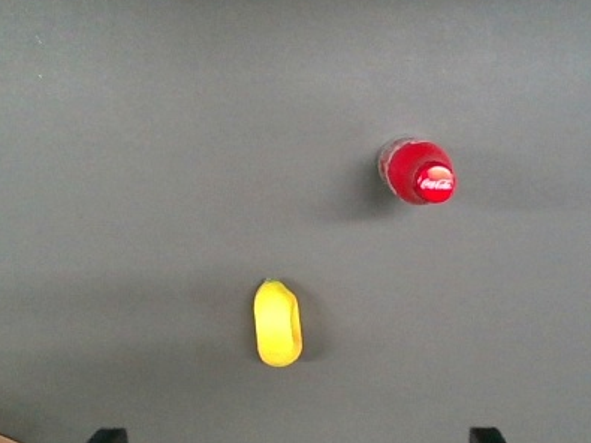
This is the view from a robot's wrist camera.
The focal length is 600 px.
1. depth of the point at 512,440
65.8 cm
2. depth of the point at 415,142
50.1 cm
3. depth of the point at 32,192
58.5 cm
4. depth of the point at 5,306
61.0 cm
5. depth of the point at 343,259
59.1 cm
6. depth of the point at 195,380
62.2 cm
